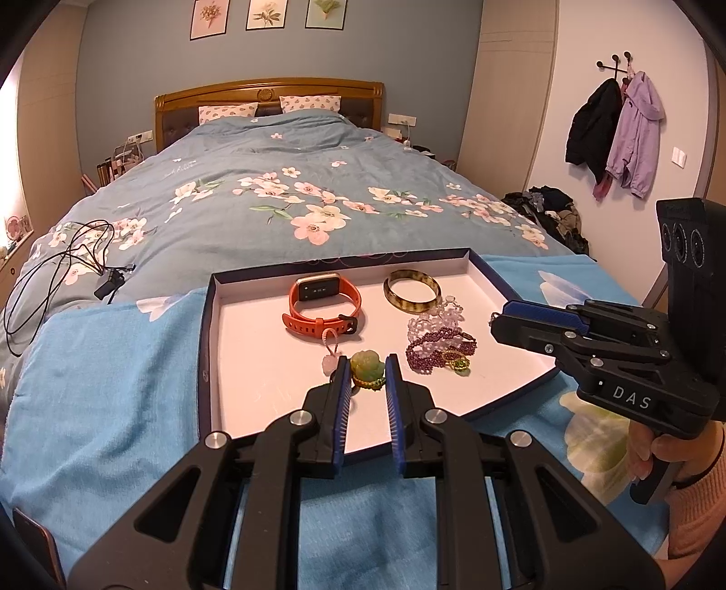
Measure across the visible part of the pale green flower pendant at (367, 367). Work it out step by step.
Real size ≈ 1.8 cm
Endpoints: (367, 350), (367, 389)
Apparent size = 389 - 350 = 39 px
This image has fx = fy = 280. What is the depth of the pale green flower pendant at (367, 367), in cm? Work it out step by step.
Distance = focal length * real size / apparent size = 280 * 1.8 / 39 = 12.9 cm
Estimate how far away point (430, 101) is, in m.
1.987
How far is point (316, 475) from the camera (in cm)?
6.7
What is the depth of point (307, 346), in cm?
22.5
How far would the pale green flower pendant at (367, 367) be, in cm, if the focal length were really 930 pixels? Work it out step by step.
Distance = focal length * real size / apparent size = 930 * 1.8 / 39 = 42.9 cm
